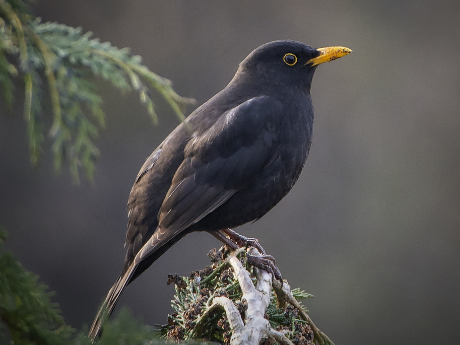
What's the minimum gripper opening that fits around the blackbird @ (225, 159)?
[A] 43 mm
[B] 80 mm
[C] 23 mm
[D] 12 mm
B
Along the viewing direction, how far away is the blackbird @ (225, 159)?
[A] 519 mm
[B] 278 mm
A
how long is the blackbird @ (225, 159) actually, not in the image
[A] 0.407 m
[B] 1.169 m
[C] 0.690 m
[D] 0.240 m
D
